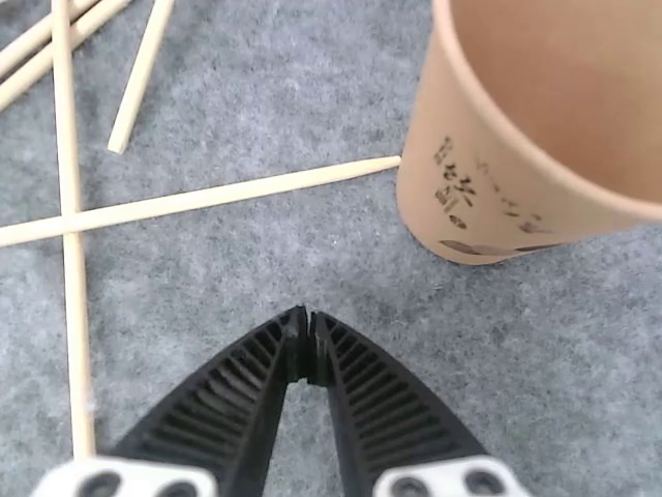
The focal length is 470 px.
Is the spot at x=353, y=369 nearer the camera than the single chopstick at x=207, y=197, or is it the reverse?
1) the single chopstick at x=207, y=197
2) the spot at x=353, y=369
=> 2
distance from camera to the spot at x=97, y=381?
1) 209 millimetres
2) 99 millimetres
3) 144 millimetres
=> 3
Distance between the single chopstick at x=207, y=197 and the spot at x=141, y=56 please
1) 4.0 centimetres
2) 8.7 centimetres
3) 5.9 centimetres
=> 3
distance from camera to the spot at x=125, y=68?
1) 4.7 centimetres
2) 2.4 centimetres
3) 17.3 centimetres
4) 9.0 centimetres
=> 3
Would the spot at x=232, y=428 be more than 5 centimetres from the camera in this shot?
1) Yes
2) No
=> 1
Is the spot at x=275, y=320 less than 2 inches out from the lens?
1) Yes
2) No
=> 2
